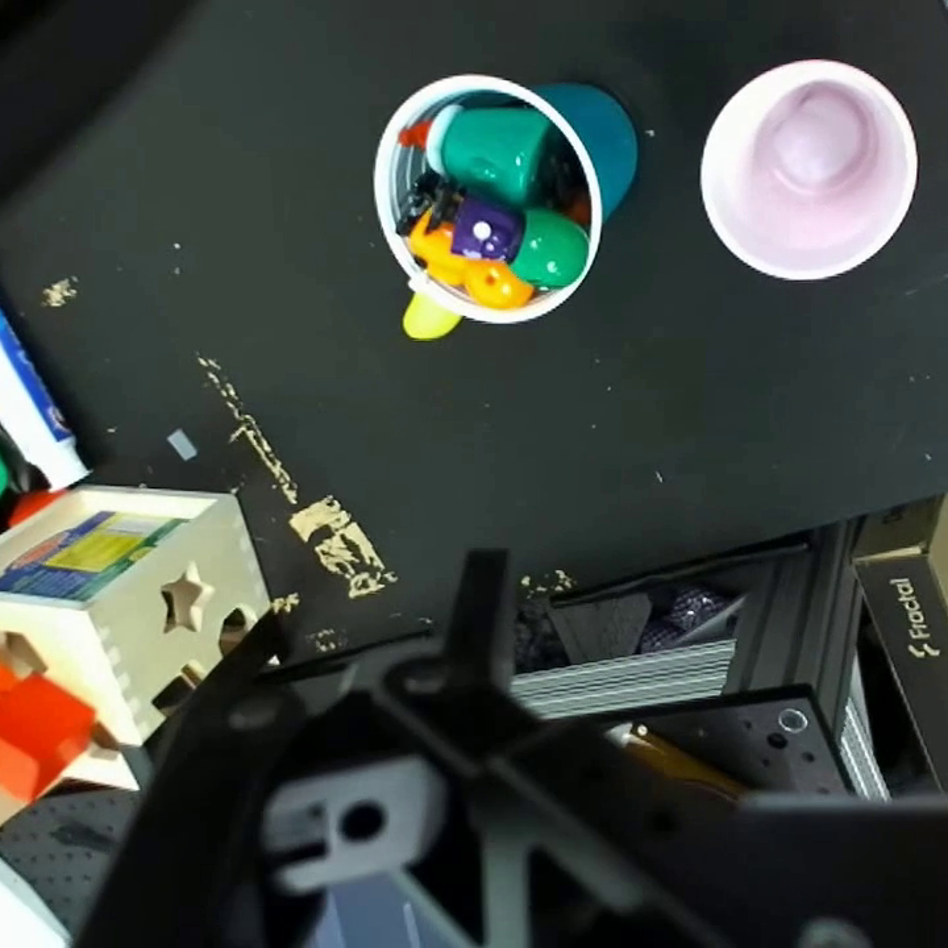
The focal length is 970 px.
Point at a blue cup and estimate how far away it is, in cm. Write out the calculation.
Location: (582, 103)
Edge pixels: (570, 83), (626, 190)
Span in pixels = √((626 - 570)² + (190 - 83)²) = 121 px
True span ≈ 5.4 cm
Depth = focal length × true span / span in pixels = 970 × 5.4 / 121 = 43.3 cm
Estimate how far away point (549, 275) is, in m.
0.380
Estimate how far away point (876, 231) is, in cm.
34.1
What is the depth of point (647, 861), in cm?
8.0
